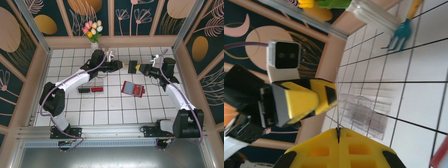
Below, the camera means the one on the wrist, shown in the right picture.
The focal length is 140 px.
### How far does the teal fork at pixel (401, 33) lie from the point of view of this shot, in centimeters?
I'd estimate 42.3 centimeters.

### Quick one: depth of the point at (359, 144), in centimeters?
7.0 centimeters, roughly.

### Where along the depth axis is the point at (390, 99), counting from the camera, in centimeters?
That's 39.8 centimeters.

### The point at (437, 25) or the point at (280, 77): which one is nearer the camera?
Going with the point at (280, 77).

### How far away from the viewer does the point at (292, 49) sit, in centimeters?
It's roughly 21.8 centimeters from the lens.

### Quick one: depth of the point at (331, 53), in centimeters?
I'd say 89.9 centimeters.

### Let me check the distance from the point at (292, 49) to the point at (437, 25). Use centimeters.
The distance is about 34.6 centimeters.

